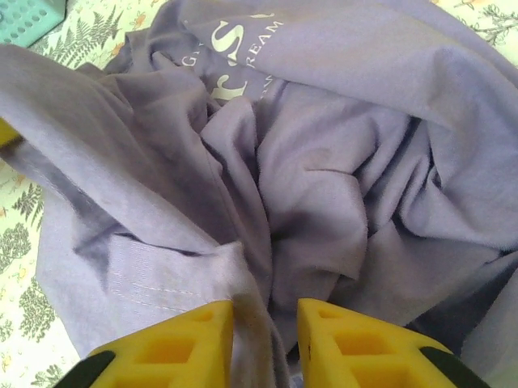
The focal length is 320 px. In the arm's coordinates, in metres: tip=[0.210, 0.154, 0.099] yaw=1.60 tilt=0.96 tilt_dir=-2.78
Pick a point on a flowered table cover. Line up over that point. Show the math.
Flowered table cover: pixel (38, 353)
Going straight down, the gripper lands at: (265, 314)
Gap right in the picture: about -0.231 m
Gap up in the picture: about -0.013 m
Picture right, in the arm's axes = (cos(yaw), sin(yaw)) = (cos(1.60), sin(1.60)) = (-0.029, 1.000)
Picture up, in the arm's axes = (-sin(yaw), cos(yaw)) = (-1.000, -0.029)
Move = gap right * picture right + gap up * picture up = -0.231 * (-0.029, 1.000) + (-0.013) * (-1.000, -0.029) = (0.020, -0.231) m
Goal = tip + move = (0.210, 0.154) + (0.020, -0.231) = (0.230, -0.077) m
Distance to move = sqrt(0.020^2 + (-0.231)^2) = 0.232 m
Lined up before moving (within 0.02 m)? 0.232 >= 0.02, so no
